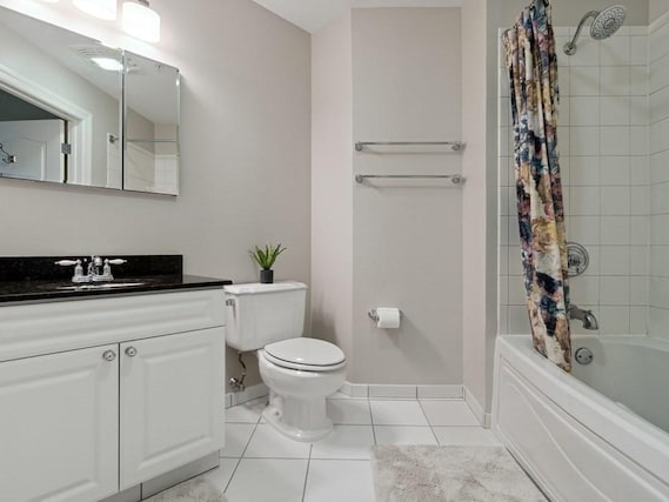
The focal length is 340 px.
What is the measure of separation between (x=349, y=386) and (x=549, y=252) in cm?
142

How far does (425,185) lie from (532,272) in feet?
2.88

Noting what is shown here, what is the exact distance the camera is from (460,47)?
2.15 metres

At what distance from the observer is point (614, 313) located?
71.3 inches

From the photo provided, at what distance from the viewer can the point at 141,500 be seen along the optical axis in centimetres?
131

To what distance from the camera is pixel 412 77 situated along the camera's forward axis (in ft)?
7.11

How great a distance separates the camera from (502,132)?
5.96ft

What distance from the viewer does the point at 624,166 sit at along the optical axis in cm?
180

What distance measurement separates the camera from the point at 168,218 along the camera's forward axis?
1.81m

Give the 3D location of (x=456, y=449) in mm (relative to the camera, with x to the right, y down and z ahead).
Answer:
(589, 955, 1611)

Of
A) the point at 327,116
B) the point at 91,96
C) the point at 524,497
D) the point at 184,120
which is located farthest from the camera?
the point at 327,116

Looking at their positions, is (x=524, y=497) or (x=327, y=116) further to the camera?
(x=327, y=116)

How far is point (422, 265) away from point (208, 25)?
75.2 inches

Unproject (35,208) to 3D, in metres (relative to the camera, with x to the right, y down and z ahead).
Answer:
(-1.25, -0.18, 1.44)

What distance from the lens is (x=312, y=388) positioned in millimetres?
1607

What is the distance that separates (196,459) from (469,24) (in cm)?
269

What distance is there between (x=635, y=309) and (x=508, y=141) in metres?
1.15

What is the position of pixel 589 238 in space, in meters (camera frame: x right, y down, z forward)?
(1.39, -0.07, 1.82)

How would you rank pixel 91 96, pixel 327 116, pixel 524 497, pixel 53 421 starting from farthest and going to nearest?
pixel 327 116, pixel 91 96, pixel 524 497, pixel 53 421

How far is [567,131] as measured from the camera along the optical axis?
182 cm

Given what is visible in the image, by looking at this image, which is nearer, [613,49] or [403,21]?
[613,49]

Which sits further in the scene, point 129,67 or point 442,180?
point 442,180

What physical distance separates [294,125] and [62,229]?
147cm
